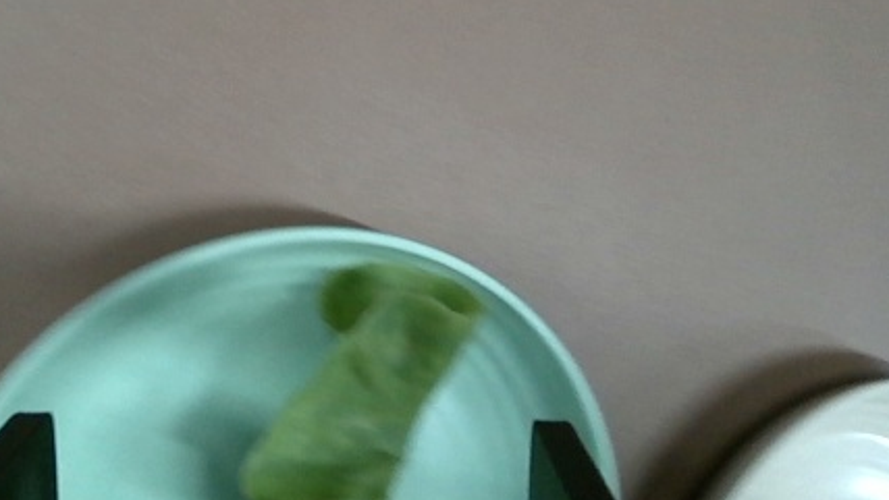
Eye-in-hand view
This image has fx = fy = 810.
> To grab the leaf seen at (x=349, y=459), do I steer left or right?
Right
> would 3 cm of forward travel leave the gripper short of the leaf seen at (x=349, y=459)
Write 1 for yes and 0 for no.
1
